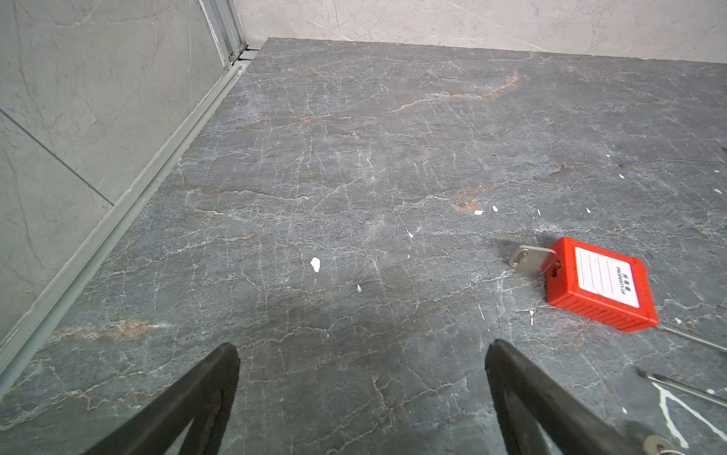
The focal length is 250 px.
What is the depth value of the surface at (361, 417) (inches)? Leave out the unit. 5.1
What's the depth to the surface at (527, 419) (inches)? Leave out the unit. 2.9
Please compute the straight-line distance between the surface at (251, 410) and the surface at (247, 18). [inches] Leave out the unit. 17.9
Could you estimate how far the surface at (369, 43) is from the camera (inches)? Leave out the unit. 14.1
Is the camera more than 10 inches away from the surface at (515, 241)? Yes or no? no
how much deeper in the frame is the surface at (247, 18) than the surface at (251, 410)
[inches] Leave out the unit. 9.6
